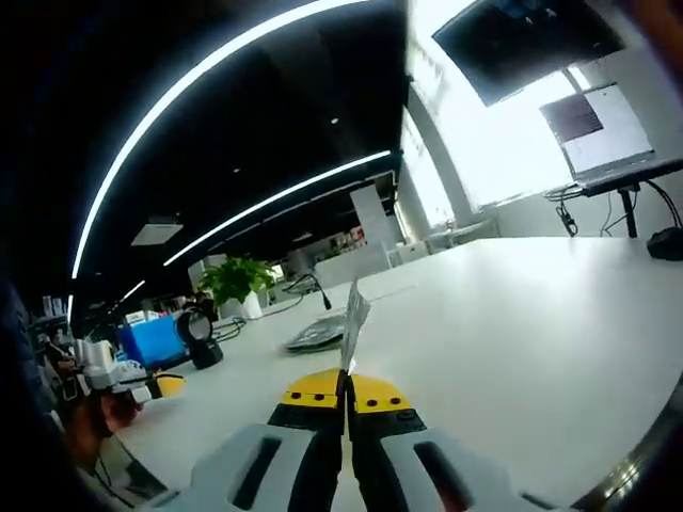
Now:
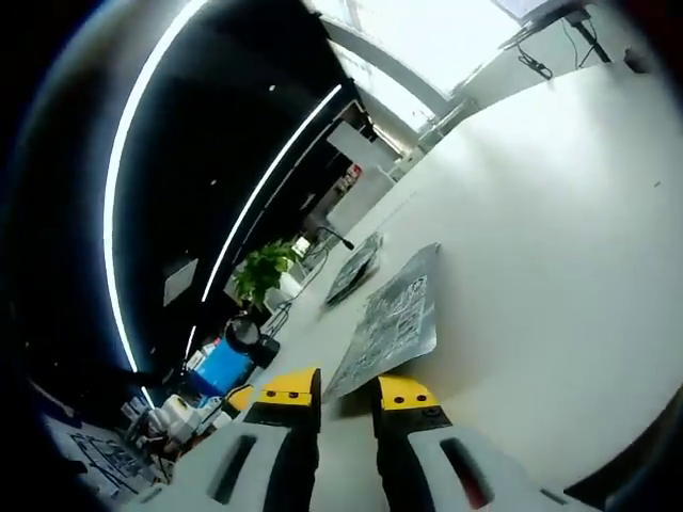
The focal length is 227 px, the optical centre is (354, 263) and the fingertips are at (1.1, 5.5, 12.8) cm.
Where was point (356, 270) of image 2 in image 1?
[331, 335]
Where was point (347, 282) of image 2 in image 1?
[316, 340]
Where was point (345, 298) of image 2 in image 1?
[308, 353]
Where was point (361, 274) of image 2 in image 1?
[333, 341]
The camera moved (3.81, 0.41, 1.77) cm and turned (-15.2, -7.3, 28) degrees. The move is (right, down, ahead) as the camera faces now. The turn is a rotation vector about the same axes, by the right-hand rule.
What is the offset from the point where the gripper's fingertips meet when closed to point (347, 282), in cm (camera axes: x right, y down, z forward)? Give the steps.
Match in image 1: (316, 340)
Lens distortion: small
With the camera's turn undone = (316, 340) rotated by (15.2, 7.3, -28) degrees = (370, 280)
Parallax in x = 370 − 347 = 23 px
Pixels from centre = 370 − 354 = 16 px
Depth = (focal length × move right − pixels from centre × move ahead) / parallax = (227 × 3.81 − 16 × 1.77) / 23 = (864.87 − 28.32) / 23 = 836.55 / 23 = 36.4 cm
Right of the camera = (x − centre x) × depth / focal length = (347 − 354) × 36.4 / 227 = -1.1 cm
Down from the camera = (y − centre y) × depth / focal length = (282 − 263) × 36.4 / 227 = 3.0 cm
From the fingertips = (right, down, depth) − fingertips = (-1.1, 3.0, 36.4) − (1.1, 5.5, 12.8) = (-2.2, -2.5, 23.6) cm
Is that point where the fingertips would close? no
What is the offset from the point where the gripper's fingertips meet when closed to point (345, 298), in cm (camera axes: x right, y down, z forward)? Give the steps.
Match in image 1: (308, 353)
Lens distortion: small
With the camera's turn undone = (308, 353) rotated by (15.2, 7.3, -28) degrees = (369, 294)
Parallax in x = 369 − 345 = 24 px
Pixels from centre = 369 − 354 = 15 px
Depth = (focal length × move right − pixels from centre × move ahead) / parallax = (227 × 3.81 − 15 × 1.77) / 24 = (864.87 − 26.55) / 24 = 838.32 / 24 = 34.9 cm
Right of the camera = (x − centre x) × depth / focal length = (345 − 354) × 34.9 / 227 = -1.4 cm
Down from the camera = (y − centre y) × depth / focal length = (298 − 263) × 34.9 / 227 = 5.4 cm
From the fingertips = (right, down, depth) − fingertips = (-1.4, 5.4, 34.9) − (1.1, 5.5, 12.8) = (-2.5, -0.1, 22.1) cm
Is that point where the fingertips would close? no
